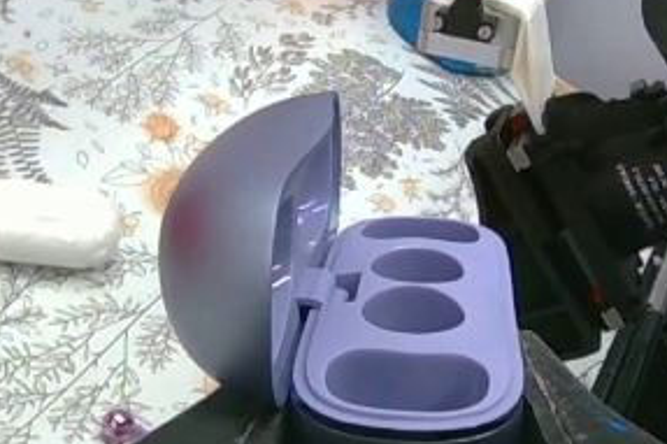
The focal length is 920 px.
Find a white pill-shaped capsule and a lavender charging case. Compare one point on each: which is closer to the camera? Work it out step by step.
White pill-shaped capsule: at (12, 222), depth ~ 39.1 cm
Lavender charging case: at (375, 331), depth ~ 11.0 cm
Depths: 11.0 < 39.1
Closer: lavender charging case
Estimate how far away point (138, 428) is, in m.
0.373
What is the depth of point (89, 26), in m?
0.541
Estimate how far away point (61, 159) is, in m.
0.459
